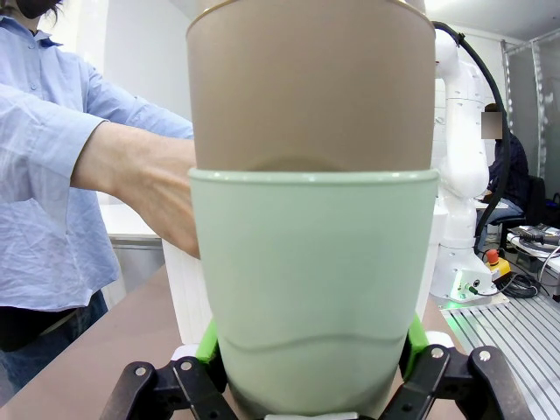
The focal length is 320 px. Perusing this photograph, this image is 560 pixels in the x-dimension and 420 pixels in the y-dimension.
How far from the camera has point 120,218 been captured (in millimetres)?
1392

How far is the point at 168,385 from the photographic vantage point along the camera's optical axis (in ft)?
0.302

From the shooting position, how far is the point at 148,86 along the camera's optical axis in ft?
7.294

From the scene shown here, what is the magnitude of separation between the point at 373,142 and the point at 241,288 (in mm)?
49

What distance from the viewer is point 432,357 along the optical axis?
9.2cm

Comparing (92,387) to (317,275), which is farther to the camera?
(92,387)

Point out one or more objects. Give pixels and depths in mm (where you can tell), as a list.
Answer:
- mint cup (315, 290): 75 mm
- basket wall (185, 298)

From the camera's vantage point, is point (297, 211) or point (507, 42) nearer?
point (297, 211)

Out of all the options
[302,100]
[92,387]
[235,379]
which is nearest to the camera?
[302,100]

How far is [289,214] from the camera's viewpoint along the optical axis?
7.0 cm

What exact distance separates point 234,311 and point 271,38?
71 millimetres

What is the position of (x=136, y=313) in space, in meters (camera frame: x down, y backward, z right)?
(0.177, -0.516, -0.262)

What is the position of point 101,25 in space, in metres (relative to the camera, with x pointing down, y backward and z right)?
(-1.215, -1.535, -1.147)

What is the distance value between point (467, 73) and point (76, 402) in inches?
39.96

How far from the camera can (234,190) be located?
0.237ft

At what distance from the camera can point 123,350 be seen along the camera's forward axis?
40.8 cm

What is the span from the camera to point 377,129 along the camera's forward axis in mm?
69

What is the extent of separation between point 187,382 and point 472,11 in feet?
13.310
